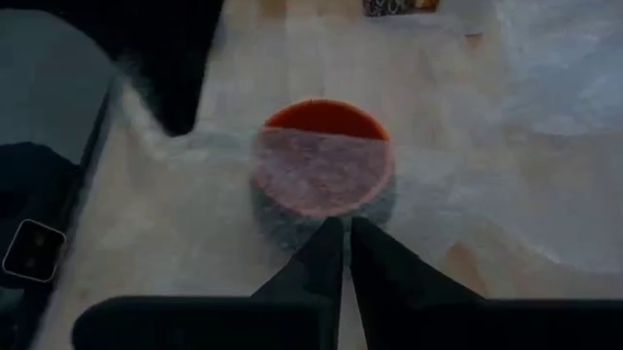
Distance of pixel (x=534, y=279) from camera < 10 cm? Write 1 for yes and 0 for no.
0

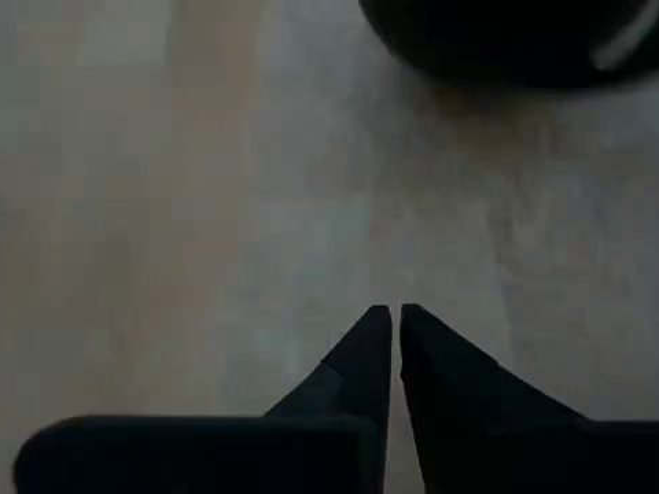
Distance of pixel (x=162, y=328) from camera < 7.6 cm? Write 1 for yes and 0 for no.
0

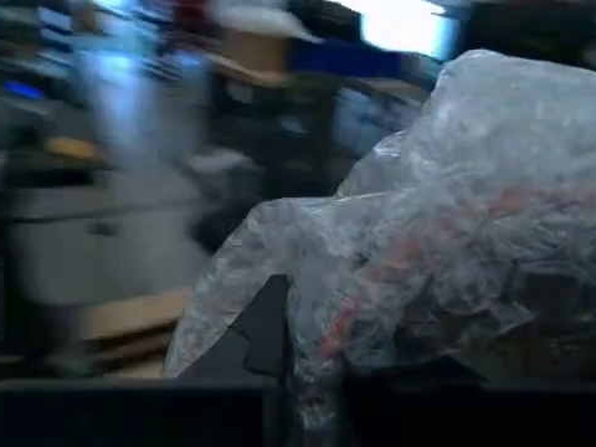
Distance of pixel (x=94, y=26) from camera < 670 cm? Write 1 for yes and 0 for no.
1

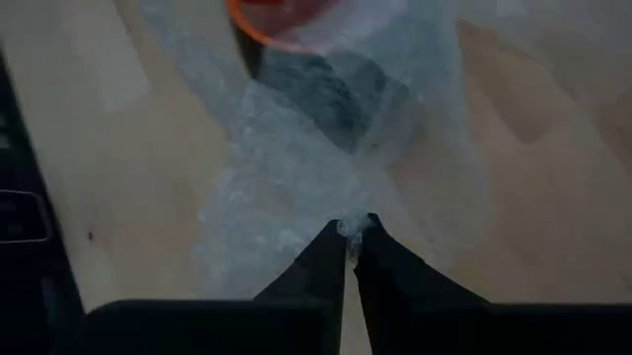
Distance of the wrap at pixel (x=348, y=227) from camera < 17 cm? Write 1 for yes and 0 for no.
1

